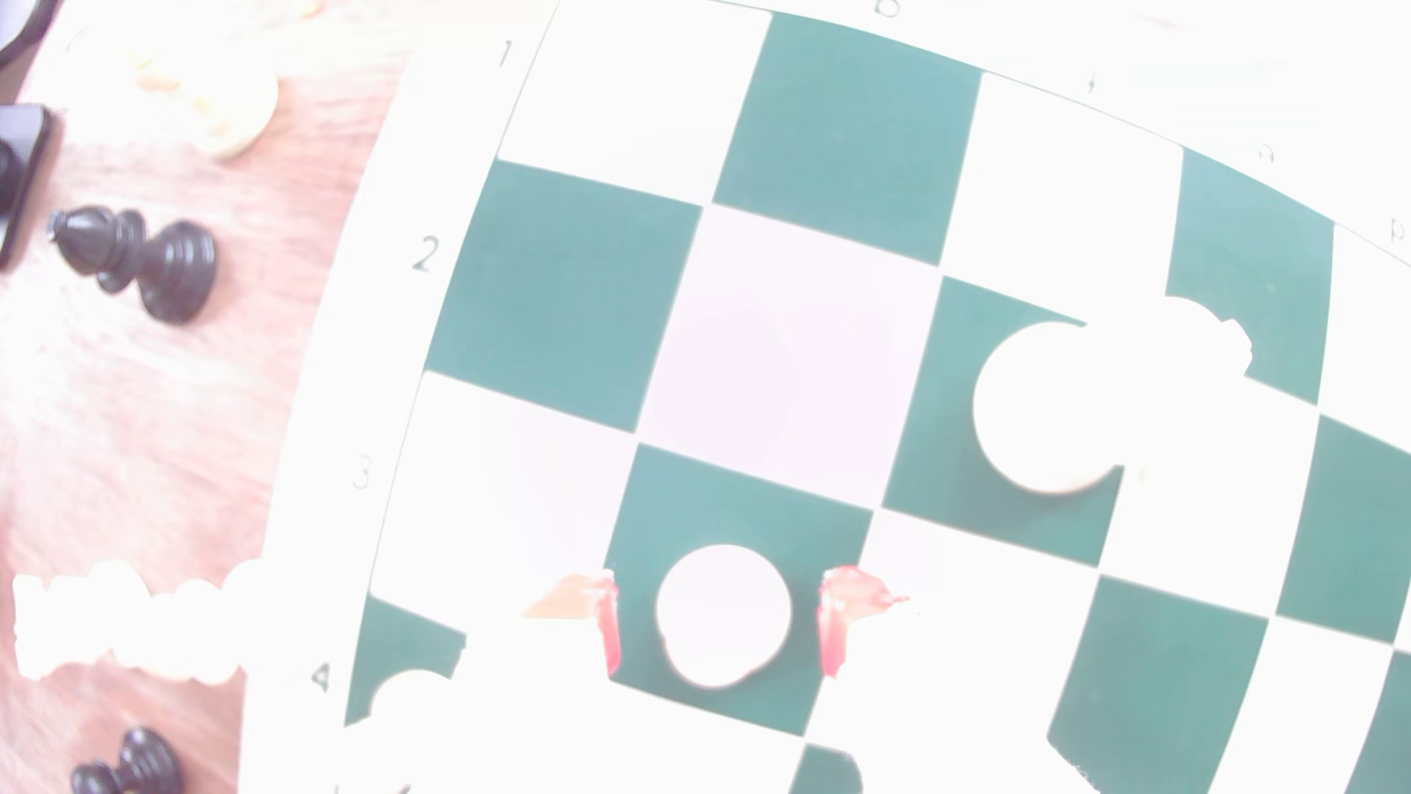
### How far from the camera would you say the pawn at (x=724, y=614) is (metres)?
It's about 0.128 metres away.

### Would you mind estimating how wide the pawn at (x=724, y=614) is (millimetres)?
Approximately 20 millimetres.

